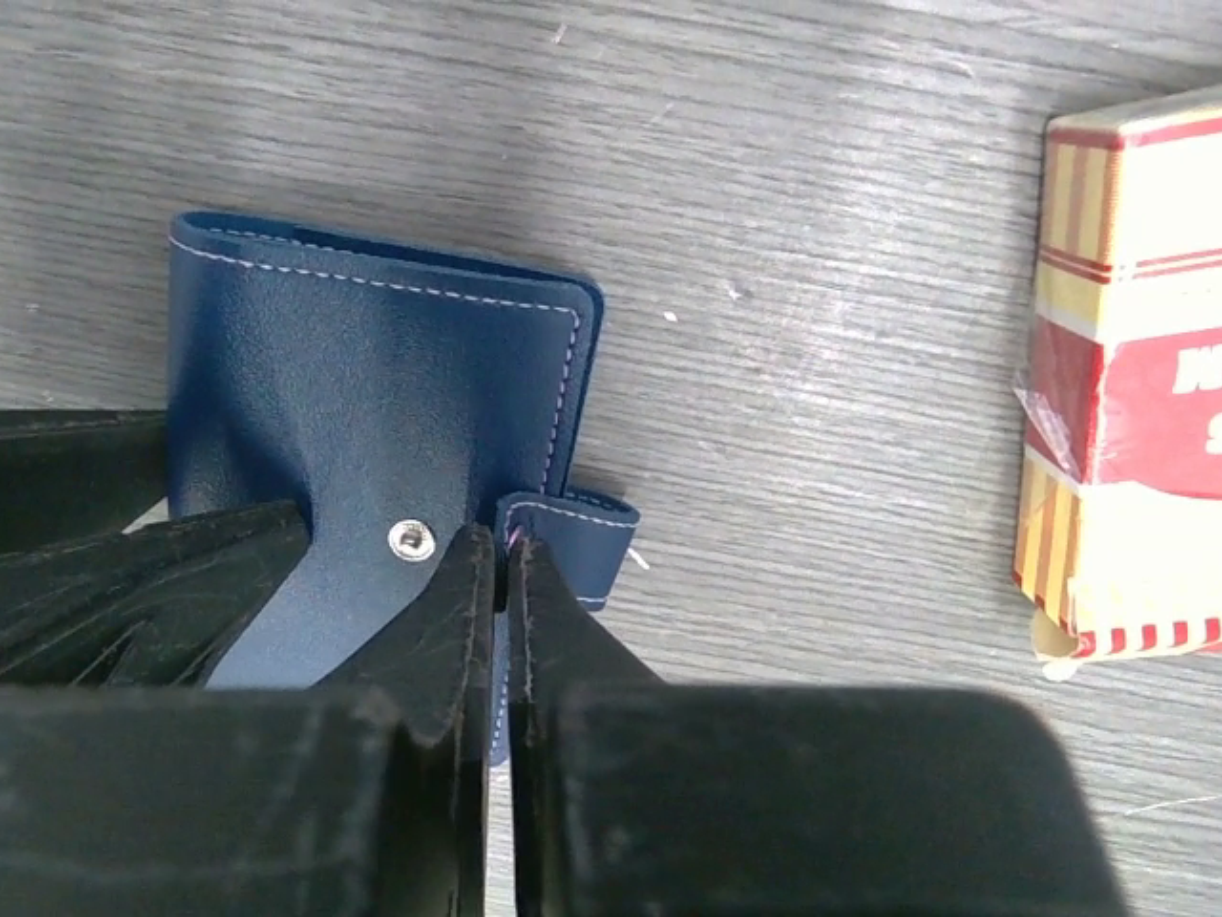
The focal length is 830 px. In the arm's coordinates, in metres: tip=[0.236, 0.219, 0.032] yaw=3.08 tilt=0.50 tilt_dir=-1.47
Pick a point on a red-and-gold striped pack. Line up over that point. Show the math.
Red-and-gold striped pack: pixel (1171, 545)
Going straight down, the gripper lands at: (514, 501)
Gap right in the image ≈ 0.116 m
Gap up in the image ≈ 0.006 m (measured in the arm's xy plane; from this camera angle, the point appears below the landing spot)
Image right, in the arm's axes = (cos(yaw), sin(yaw)) = (cos(3.08), sin(3.08)) = (-0.998, 0.062)
Image up, in the arm's axes = (-sin(yaw), cos(yaw)) = (-0.062, -0.998)
Move = gap right × image right + gap up × image up = 0.116 × (-0.998, 0.062) + 0.006 × (-0.062, -0.998) = (-0.116, 0.001) m
Goal = tip + move = (0.236, 0.219) + (-0.116, 0.001) = (0.120, 0.220) m
Distance to move = √((-0.116)² + 0.001²) = 0.116 m
Lined up to begin with (within 0.02 m)? 0.116 ≥ 0.02, so no
